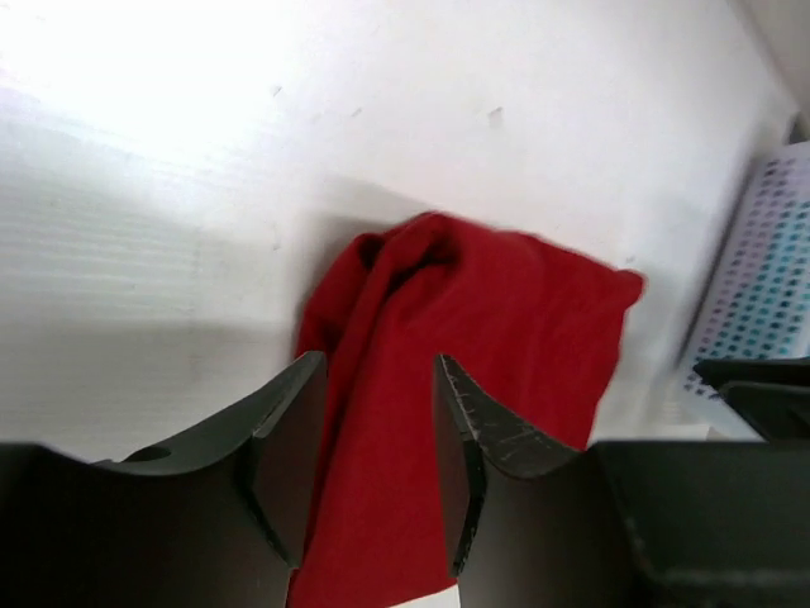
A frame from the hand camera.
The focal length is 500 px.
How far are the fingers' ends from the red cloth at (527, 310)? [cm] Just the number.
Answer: 17.1
